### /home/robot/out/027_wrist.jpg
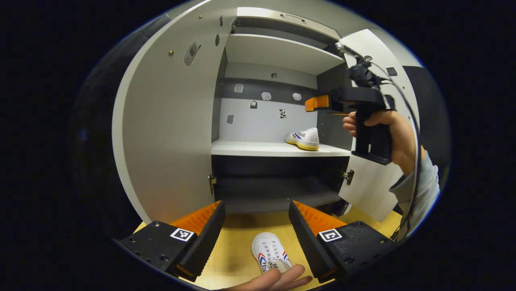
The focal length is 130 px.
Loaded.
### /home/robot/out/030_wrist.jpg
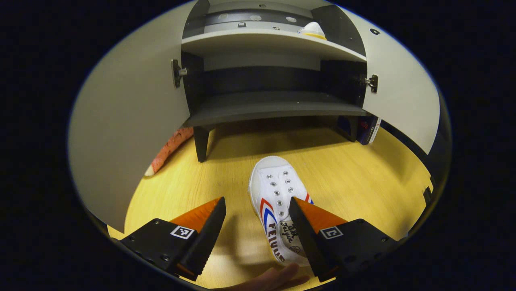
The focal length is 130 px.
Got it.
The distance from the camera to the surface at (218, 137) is 0.385 metres.
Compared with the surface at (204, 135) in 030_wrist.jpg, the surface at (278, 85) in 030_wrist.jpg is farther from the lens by 0.164 metres.
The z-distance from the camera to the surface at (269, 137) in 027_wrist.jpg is 0.594 metres.
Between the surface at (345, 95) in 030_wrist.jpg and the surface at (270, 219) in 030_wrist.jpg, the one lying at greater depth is the surface at (345, 95) in 030_wrist.jpg.
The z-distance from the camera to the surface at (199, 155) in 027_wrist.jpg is 0.220 metres.
